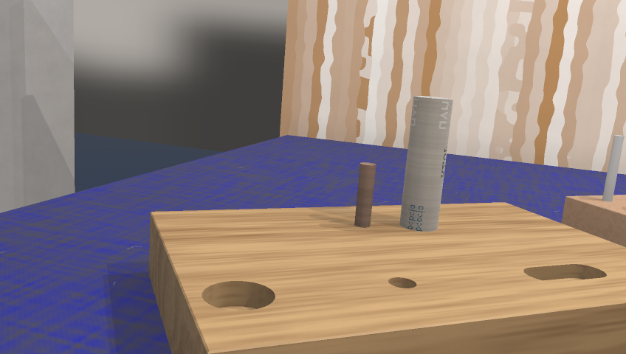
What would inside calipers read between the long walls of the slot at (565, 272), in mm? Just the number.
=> 16
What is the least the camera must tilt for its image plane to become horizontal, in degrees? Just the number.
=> 79
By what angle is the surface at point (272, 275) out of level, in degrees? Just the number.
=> 0
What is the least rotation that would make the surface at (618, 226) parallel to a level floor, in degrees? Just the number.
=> 90
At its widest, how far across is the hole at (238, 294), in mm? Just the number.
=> 24
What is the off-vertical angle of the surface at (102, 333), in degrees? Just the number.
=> 90
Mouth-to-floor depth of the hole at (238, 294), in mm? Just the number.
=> 9
